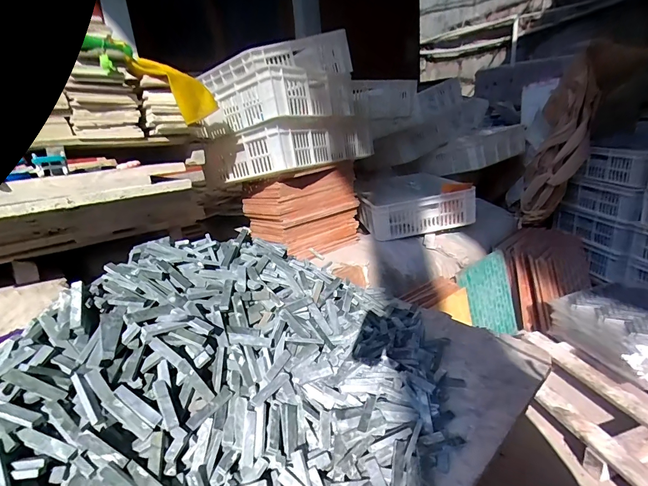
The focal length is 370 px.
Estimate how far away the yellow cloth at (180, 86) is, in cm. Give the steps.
Endpoints: (128, 57), (199, 122)
Actual span ≈ 23.2 cm
Span in pixels = √((199 - 128)² + (122 - 57)²) = 96 px
Distance from the camera = focal length × actual span / span in pixels = 370 × 23.2 / 96 = 89.4 cm
